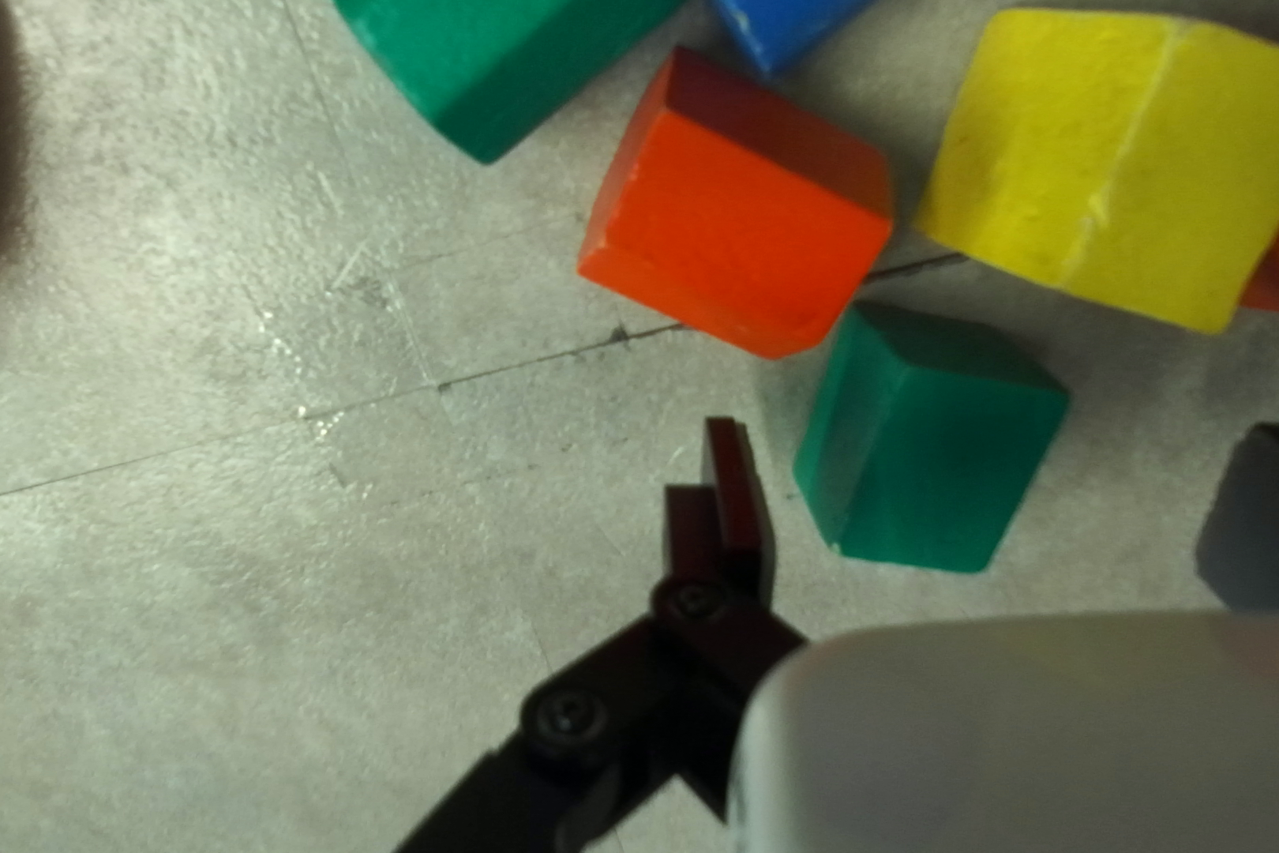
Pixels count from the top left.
### Should a gripper that must stay clear of the green block near (937, 410) avoid moving right from the orange cube near (742, 212), as seen by the camera?
yes

### For the yellow cube near (1137, 129) to have a smaller x coordinate than the blue block near (774, 48), which way must the x-axis increase across the image: left or right?
left

### If the green block near (937, 410) got shoved toward the orange cube near (742, 212), would it move to the right from the camera's view?
no

### Which side should I shove the yellow cube near (1137, 129) from, right or left, so it slides out of the frame across the closer side edge?
left

